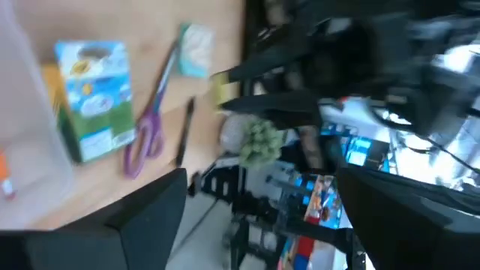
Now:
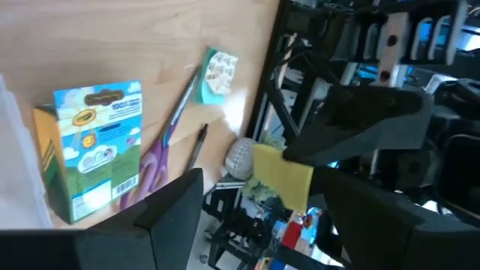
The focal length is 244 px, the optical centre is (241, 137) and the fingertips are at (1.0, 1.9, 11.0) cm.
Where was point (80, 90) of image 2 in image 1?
[75, 43]
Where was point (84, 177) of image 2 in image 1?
[87, 121]
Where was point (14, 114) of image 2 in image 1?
[28, 53]
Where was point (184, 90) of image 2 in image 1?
[166, 61]
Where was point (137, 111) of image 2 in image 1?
[124, 68]
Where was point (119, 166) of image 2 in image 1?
[115, 117]
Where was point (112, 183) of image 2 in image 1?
[111, 131]
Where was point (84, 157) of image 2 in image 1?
[84, 103]
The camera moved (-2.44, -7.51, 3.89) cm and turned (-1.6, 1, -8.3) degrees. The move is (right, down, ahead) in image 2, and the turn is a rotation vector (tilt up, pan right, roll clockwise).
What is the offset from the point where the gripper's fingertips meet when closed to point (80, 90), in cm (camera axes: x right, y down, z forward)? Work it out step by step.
In image 1: (75, 43)
Lens distortion: small
Without the rotation = (75, 43) rotated by (1.6, -1, 8.3) degrees = (83, 10)
Disparity in y = 10 - 90 = -80 px
Pixels from centre = 10 - 137 = -127 px
Depth = (focal length * move down - pixels from centre * move ahead) / disparity = (244 * (-7.51) - (-127) * 3.89) / (-80) = (-1832.44 - (-494.03)) / (-80) = -1338.41 / (-80) = 16.7 cm
Right of the camera = (x - centre x) * depth / focal length = (80 - 241) * 16.7 / 244 = -11.0 cm
Down from the camera = (y - centre y) * depth / focal length = (90 - 137) * 16.7 / 244 = -3.2 cm
From the fingertips = (right, down, depth) - fingertips = (-11.0, -3.2, 16.7) - (1.0, 1.9, 11.0) = (-12.0, -5.1, 5.7) cm
Between the fingers? no
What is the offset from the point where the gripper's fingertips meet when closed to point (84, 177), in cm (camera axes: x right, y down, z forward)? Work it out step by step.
In image 1: (87, 121)
Lens distortion: small
Without the rotation = (87, 121) rotated by (1.6, -1, 8.3) degrees = (85, 91)
Disparity in y = 91 - 177 = -86 px
Pixels from centre = 91 - 137 = -46 px
Depth = (focal length * move down - pixels from centre * move ahead) / disparity = (244 * (-7.51) - (-46) * 3.89) / (-86) = (-1832.44 - (-178.94)) / (-86) = -1653.5 / (-86) = 19.2 cm
Right of the camera ≈ -12.5 cm
Down from the camera ≈ 3.2 cm
From the fingertips = (right, down, depth) - fingertips = (-12.5, 3.2, 19.2) - (1.0, 1.9, 11.0) = (-13.5, 1.3, 8.2) cm
Between the fingers? no
